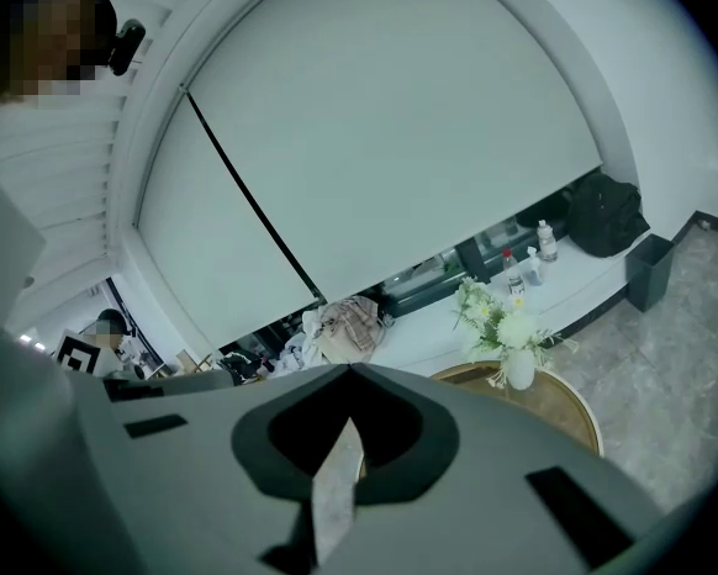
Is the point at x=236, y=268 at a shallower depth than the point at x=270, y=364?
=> yep
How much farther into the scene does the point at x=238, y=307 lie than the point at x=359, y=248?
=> About 424 mm.
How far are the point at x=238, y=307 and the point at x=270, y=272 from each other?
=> Best guess: 544 mm.
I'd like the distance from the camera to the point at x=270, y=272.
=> The camera is 1090 mm from the point at x=270, y=272.
